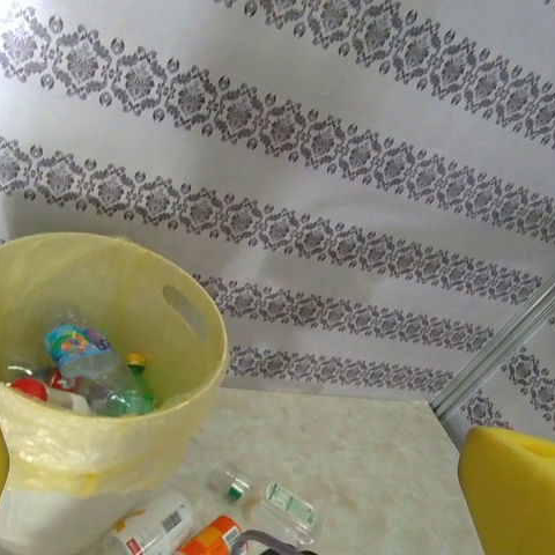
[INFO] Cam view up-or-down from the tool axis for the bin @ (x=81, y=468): down
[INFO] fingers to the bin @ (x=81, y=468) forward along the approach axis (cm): 19.5
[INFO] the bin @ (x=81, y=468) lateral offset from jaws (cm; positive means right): -12.3
